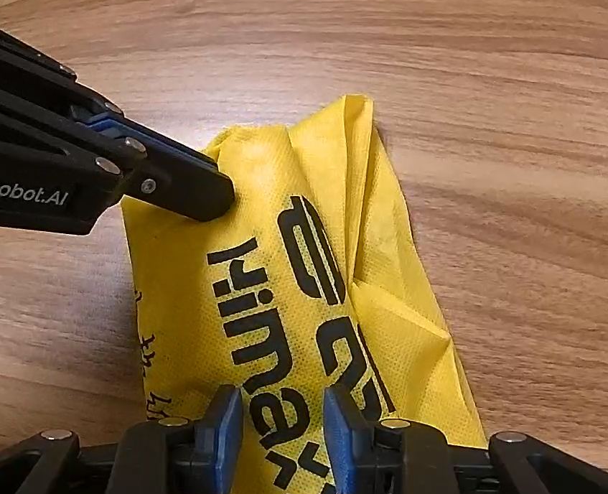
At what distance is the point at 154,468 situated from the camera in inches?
3.05

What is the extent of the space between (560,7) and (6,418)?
1.244 ft

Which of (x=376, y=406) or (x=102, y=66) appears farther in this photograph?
(x=102, y=66)

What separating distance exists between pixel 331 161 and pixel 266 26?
13.5 centimetres

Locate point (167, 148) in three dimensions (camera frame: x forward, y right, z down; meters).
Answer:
(0.165, -0.043, -0.032)

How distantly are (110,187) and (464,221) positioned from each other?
154 mm

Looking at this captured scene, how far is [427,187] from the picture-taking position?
0.236 metres

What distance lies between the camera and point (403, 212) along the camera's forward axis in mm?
221

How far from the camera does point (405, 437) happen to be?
0.095 meters

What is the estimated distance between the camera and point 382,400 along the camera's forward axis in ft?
0.560

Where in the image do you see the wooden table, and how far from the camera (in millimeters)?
[586,144], 235 millimeters

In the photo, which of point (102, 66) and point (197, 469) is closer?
point (197, 469)

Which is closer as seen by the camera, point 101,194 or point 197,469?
point 197,469

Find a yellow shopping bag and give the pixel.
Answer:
(370, 230)

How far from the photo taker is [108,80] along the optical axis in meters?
0.306

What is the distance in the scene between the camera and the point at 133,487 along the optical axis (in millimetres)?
70

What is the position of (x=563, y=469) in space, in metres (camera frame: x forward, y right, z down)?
(0.078, 0.044, 0.037)

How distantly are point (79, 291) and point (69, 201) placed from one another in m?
0.130

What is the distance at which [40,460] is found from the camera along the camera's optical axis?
0.075m
